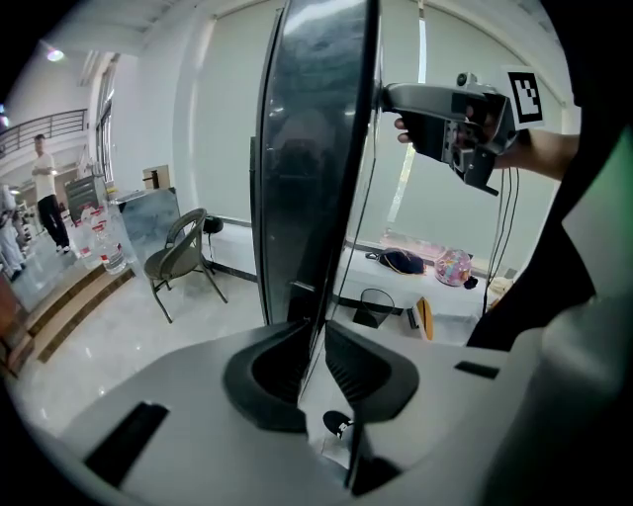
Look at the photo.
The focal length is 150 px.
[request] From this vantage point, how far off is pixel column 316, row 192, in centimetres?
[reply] roughly 7.5 cm
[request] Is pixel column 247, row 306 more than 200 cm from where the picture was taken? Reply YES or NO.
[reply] NO
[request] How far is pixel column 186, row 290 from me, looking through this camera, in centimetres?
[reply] roughly 102.6 cm
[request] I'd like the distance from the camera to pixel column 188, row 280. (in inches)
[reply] roughly 43.4 in
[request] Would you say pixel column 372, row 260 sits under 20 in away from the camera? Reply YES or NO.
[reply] NO
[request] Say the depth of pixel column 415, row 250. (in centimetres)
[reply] roughly 101.9 cm
